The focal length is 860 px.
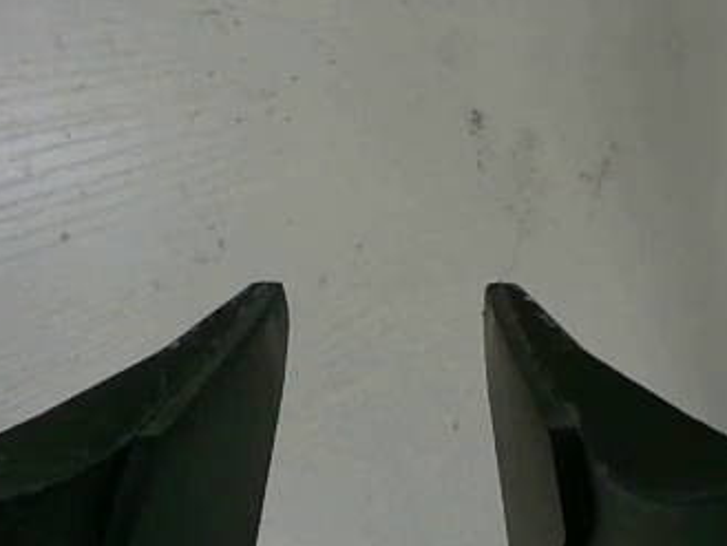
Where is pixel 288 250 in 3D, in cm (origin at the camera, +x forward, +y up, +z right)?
(25.7, 0.7, -2.2)

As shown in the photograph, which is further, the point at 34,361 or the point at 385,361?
the point at 385,361

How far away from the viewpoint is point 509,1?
35.8 centimetres

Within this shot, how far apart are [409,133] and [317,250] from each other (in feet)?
0.21

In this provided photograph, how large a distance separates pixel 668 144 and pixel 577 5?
8.8cm

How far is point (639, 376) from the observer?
36.9cm

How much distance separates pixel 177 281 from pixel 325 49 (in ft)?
0.32

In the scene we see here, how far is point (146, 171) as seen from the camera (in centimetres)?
23.0

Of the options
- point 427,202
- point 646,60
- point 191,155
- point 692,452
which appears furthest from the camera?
point 646,60

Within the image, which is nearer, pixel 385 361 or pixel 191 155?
pixel 191 155

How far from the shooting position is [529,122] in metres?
0.35

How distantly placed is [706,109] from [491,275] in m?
0.23

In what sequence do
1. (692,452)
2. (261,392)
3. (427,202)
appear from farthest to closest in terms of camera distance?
(427,202)
(261,392)
(692,452)

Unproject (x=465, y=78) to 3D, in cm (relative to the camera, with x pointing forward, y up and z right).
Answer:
(32.8, 7.5, 3.9)

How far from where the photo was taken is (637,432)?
8.2cm

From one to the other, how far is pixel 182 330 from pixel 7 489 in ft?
0.54

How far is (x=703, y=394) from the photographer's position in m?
0.40

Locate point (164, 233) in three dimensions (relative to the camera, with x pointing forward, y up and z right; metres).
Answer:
(0.230, 0.011, -0.052)

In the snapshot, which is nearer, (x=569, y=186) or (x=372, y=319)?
(x=372, y=319)

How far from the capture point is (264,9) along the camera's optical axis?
267 millimetres

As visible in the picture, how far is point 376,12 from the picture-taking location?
0.30 meters

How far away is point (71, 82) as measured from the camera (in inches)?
8.67

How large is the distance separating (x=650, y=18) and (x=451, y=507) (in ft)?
0.97
